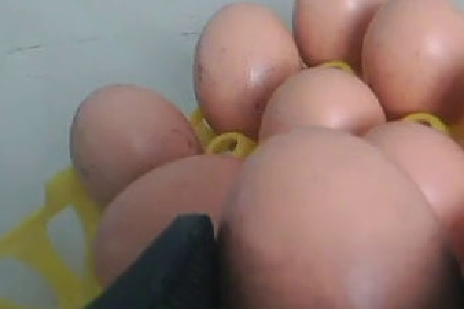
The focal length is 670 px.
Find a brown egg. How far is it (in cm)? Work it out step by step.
Position in the image: (128, 131)
Endpoints: (72, 164), (174, 107)
Span in the image = sqrt((174 - 72)**2 + (164 - 107)**2) = 117 px
Physical span ~ 3.8 cm
Distance = focal length * physical span / span in the image = 670 * 3.8 / 117 = 21.8 cm
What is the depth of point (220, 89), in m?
0.241
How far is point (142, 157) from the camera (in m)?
0.225
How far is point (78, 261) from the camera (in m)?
0.277
